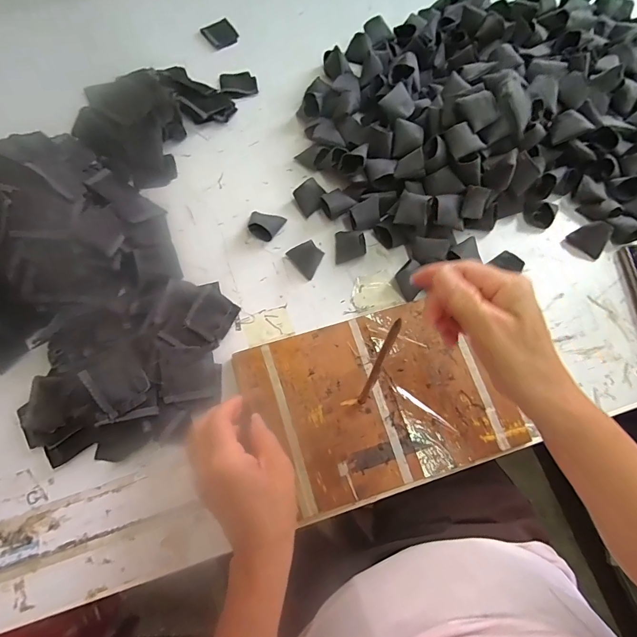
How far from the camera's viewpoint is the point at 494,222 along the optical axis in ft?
1.59

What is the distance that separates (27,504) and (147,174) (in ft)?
1.33

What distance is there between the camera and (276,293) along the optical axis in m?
0.46

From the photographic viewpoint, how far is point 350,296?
1.490 ft

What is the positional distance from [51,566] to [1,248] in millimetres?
319

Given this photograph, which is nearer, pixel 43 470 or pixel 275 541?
pixel 275 541

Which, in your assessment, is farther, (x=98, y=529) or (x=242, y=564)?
(x=98, y=529)

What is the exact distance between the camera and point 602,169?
1.616ft

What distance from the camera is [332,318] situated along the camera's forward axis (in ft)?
1.46

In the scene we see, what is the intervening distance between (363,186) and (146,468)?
40.3 cm

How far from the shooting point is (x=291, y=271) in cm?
46.6

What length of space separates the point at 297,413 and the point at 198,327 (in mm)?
141

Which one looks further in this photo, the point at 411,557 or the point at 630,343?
the point at 630,343

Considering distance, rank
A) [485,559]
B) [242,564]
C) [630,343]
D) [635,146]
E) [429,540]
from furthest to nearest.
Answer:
1. [635,146]
2. [630,343]
3. [429,540]
4. [485,559]
5. [242,564]

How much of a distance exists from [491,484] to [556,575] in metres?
0.10

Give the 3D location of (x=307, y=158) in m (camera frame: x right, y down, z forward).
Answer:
(-0.015, -0.218, 0.519)

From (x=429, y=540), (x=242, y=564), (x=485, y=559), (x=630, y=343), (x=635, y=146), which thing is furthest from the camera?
(x=635, y=146)

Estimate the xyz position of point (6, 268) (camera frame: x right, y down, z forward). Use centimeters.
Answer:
(-32.7, -5.2, 39.9)

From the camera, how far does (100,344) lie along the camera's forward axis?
1.317 ft

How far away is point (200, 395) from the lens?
0.40 meters

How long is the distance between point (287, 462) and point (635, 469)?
0.24m

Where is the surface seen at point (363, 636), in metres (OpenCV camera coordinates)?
(0.036, 0.254, 0.305)

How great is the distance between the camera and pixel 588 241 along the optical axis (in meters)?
0.46
